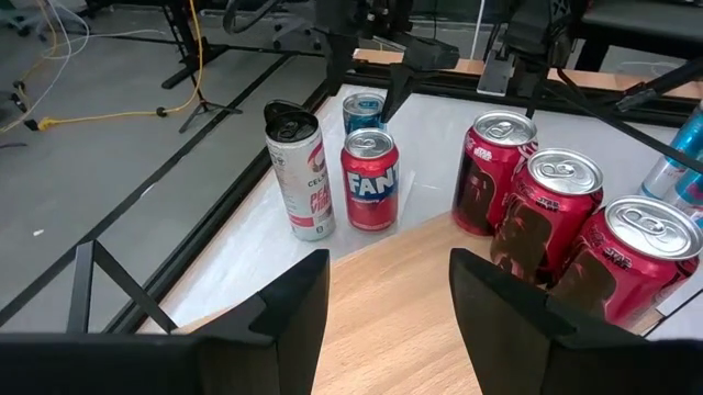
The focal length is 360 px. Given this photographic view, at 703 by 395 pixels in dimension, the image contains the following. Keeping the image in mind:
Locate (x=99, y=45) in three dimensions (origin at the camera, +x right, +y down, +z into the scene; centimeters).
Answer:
(-246.6, -151.2, 339.8)

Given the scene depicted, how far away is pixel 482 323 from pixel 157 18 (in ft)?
15.377

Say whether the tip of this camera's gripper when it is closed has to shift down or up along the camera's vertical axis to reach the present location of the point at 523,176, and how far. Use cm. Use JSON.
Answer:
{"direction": "up", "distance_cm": 4.0}

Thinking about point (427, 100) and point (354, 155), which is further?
point (427, 100)

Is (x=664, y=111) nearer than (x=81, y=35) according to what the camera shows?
Yes

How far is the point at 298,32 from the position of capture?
325.1cm

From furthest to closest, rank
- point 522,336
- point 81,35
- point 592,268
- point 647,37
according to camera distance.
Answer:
1. point 81,35
2. point 647,37
3. point 592,268
4. point 522,336

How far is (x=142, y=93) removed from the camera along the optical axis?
2646 mm

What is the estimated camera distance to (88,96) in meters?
2.673

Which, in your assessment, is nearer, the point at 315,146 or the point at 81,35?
the point at 315,146

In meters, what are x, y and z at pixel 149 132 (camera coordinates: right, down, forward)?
(-1.332, -0.454, 2.298)

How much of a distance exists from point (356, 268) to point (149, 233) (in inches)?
64.32

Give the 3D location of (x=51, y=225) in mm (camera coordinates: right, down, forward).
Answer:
(-1519, 118, 1760)

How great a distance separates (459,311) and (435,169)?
18.16 inches

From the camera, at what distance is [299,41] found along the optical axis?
10.268 ft

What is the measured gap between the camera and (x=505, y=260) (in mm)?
329

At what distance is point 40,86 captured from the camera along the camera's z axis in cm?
284.7

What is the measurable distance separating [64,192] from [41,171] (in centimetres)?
31.5

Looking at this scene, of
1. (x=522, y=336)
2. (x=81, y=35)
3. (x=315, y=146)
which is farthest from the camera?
(x=81, y=35)

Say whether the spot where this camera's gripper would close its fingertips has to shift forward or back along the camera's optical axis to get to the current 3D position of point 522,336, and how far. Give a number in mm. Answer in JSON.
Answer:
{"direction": "back", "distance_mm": 43}

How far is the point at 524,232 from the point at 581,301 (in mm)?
64

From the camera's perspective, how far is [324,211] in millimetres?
422

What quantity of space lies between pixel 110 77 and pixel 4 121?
2.492 feet

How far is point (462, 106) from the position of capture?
65.8 centimetres

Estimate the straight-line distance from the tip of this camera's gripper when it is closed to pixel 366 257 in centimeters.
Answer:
27.1

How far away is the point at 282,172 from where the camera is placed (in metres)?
0.370

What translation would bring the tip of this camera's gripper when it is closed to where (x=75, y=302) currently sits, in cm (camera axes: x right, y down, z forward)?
(-16.9, 3.8, 9.1)
